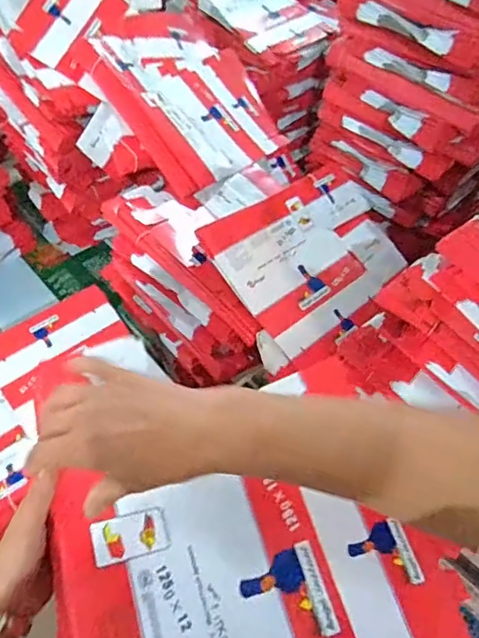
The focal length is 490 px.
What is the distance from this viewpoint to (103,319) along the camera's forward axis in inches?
36.78

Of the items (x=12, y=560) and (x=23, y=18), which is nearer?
(x=12, y=560)

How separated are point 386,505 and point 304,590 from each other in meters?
0.194

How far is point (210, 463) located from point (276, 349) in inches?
19.26

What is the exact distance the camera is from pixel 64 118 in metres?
0.949

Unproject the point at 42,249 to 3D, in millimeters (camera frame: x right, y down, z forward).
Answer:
(-519, -184, 1283)

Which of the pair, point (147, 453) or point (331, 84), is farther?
point (331, 84)

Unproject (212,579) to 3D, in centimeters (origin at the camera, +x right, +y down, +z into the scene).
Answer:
(-2.3, 21.7, 40.5)

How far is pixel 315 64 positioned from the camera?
4.180 feet

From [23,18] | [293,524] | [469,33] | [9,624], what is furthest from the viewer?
[23,18]

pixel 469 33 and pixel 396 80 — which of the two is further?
pixel 396 80

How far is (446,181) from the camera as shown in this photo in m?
1.014

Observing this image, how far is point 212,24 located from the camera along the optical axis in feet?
3.945

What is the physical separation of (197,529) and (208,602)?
2.20 inches

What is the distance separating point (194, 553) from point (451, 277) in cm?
42.3

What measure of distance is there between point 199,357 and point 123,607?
22.03 inches

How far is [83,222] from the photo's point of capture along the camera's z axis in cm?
124.9

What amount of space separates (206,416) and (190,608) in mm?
202

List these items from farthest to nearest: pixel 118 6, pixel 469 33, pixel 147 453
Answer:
pixel 118 6, pixel 469 33, pixel 147 453

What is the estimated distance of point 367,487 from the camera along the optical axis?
26.4 cm

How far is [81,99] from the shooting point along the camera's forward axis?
94.9 cm

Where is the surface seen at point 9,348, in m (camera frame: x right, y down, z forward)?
(-0.414, 0.053, 0.880)

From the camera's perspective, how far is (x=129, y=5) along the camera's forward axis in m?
1.029
